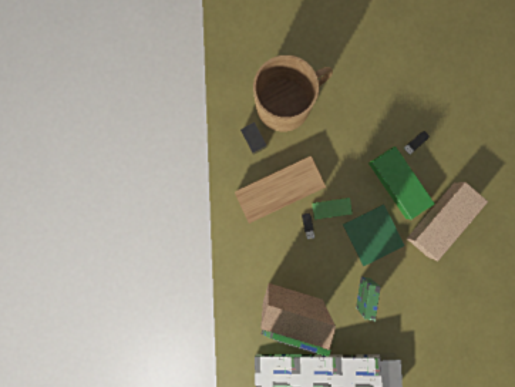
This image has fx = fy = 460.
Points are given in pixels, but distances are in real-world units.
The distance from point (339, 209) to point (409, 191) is 11.6 cm.
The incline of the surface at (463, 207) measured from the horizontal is 0 deg.
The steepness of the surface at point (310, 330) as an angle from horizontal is 0 deg.
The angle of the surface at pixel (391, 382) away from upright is 90 deg.
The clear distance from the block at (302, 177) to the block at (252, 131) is 4.5 cm.
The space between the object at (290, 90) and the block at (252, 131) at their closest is 1.3 cm.
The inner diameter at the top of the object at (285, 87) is 8.7 cm.
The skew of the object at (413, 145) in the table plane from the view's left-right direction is 41 deg.
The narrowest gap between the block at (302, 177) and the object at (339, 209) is 1.5 cm.
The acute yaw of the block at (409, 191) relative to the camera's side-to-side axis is 57 deg.
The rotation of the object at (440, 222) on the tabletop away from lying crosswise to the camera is 49 deg.
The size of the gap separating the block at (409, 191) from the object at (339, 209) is 5.9 cm.
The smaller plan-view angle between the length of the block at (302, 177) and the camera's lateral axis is 25 deg.
